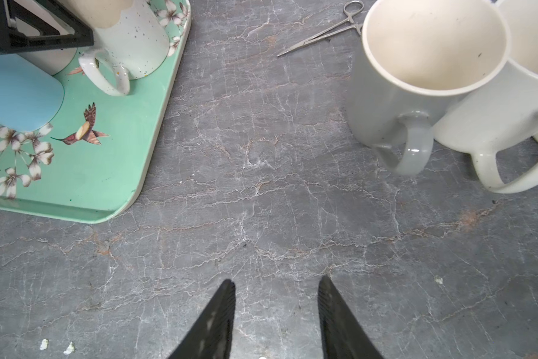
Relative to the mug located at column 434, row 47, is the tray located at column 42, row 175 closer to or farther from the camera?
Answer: farther
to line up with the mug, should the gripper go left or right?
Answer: right
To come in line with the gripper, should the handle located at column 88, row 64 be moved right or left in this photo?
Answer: right
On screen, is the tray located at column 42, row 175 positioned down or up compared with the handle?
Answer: down
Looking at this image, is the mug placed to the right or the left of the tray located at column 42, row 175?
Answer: right
